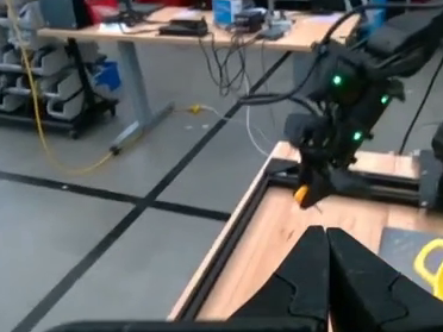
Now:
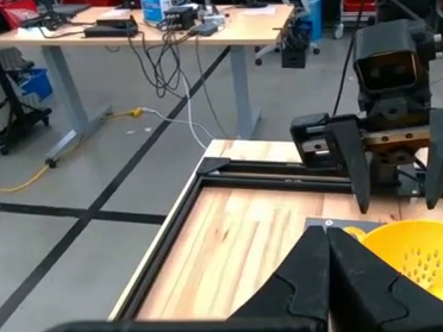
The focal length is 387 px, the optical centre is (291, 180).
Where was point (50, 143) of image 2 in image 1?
[115, 132]
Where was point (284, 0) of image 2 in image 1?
[347, 9]
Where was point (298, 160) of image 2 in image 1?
[365, 169]
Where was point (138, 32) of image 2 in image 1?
[208, 33]
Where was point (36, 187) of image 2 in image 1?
[100, 172]
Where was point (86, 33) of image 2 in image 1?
[160, 32]
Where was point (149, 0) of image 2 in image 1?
[221, 3]
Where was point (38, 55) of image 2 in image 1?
[114, 49]
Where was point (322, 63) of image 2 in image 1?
hidden
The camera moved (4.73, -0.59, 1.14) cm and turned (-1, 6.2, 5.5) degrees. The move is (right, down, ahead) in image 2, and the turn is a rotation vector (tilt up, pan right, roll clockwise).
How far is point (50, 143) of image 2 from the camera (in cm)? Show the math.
Match in image 1: (115, 132)
Lens distortion: small
Corrected for the turn = (115, 132) rotated by (1, -6.2, -5.5) degrees = (57, 142)
Disparity in x = 57 - 50 = 7 px, too small to triangulate
Depth by eye ≈ 265.2 cm
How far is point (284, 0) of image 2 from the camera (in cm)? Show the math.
Match in image 1: (347, 9)
Lens distortion: small
Corrected for the turn = (347, 9) rotated by (1, -6.2, -5.5) degrees = (288, 0)
Disparity in x = 288 - 284 = 4 px, too small to triangulate
Depth by eye ≈ 288.9 cm
